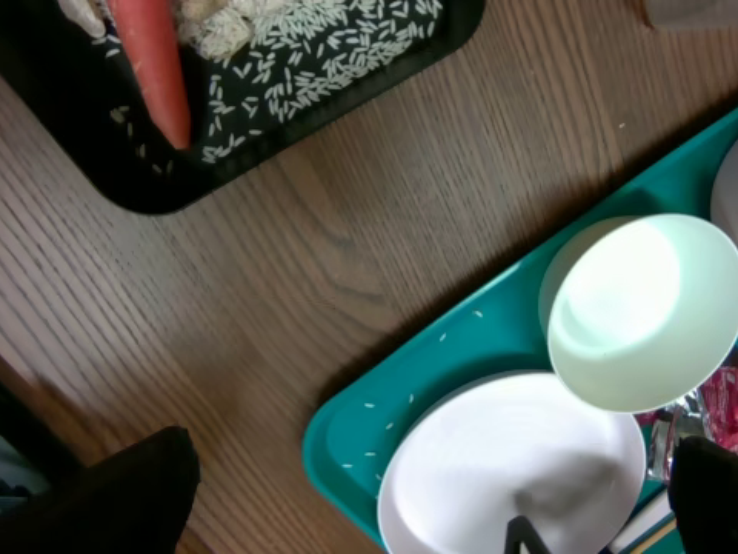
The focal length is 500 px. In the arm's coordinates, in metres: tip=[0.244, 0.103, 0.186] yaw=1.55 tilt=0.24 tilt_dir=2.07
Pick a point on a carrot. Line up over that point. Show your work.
Carrot: pixel (154, 66)
Going straight down, the gripper lands at: (360, 223)
Gap right in the image ≈ -0.087 m
Gap up in the image ≈ 0.077 m
Image right, in the arm's axes = (cos(yaw), sin(yaw)) = (cos(1.55), sin(1.55)) = (0.021, 1.000)
Image up, in the arm's axes = (-sin(yaw), cos(yaw)) = (-1.000, 0.021)
Move = gap right × image right + gap up × image up = -0.087 × (0.021, 1.000) + 0.077 × (-1.000, 0.021) = (-0.079, -0.085) m
New position = tip + move = (0.244, 0.103) + (-0.079, -0.085) = (0.165, 0.018) m
Distance to move = √((-0.079)² + (-0.085)²) = 0.116 m
Lined up before moving (within 0.02 m)? 0.116 ≥ 0.02, so no
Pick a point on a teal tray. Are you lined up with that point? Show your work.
Teal tray: pixel (483, 340)
Going straight down, the gripper lands at: (360, 223)
Gap right in the image ≈ 0.072 m
Gap up in the image ≈ -0.076 m
Image right, in the arm's axes = (cos(yaw), sin(yaw)) = (cos(1.55), sin(1.55)) = (0.021, 1.000)
Image up, in the arm's axes = (-sin(yaw), cos(yaw)) = (-1.000, 0.021)
Move = gap right × image right + gap up × image up = 0.072 × (0.021, 1.000) + (-0.076) × (-1.000, 0.021) = (0.078, 0.070) m
New position = tip + move = (0.244, 0.103) + (0.078, 0.070) = (0.322, 0.173) m
Distance to move = √(0.078² + 0.070²) = 0.105 m
Lined up (within 0.02 m)? 0.105 ≥ 0.02, so no
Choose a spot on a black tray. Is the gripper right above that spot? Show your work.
Black tray: pixel (73, 85)
Going straight down, the gripper lands at: (360, 223)
Gap right in the image ≈ -0.126 m
Gap up in the image ≈ 0.069 m
Image right, in the arm's axes = (cos(yaw), sin(yaw)) = (cos(1.55), sin(1.55)) = (0.021, 1.000)
Image up, in the arm's axes = (-sin(yaw), cos(yaw)) = (-1.000, 0.021)
Move = gap right × image right + gap up × image up = -0.126 × (0.021, 1.000) + 0.069 × (-1.000, 0.021) = (-0.072, -0.125) m
New position = tip + move = (0.244, 0.103) + (-0.072, -0.125) = (0.172, -0.022) m
Distance to move = √((-0.072)² + (-0.125)²) = 0.144 m
Lined up (within 0.02 m)? 0.144 ≥ 0.02, so no
